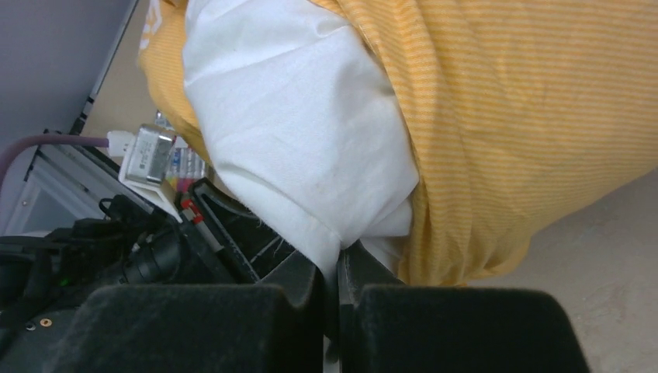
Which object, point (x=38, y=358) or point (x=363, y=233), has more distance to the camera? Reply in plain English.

Point (x=38, y=358), I'd say.

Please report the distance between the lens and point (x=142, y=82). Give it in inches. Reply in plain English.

Looks like 19.8 inches.

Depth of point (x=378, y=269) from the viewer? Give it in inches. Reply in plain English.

3.5 inches, roughly.

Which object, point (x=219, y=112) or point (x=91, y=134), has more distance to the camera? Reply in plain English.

Looks like point (x=91, y=134).

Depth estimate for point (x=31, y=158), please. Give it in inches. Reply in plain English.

Somewhere near 22.0 inches.

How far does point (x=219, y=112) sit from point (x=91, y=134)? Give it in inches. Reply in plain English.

Looks like 21.9 inches.

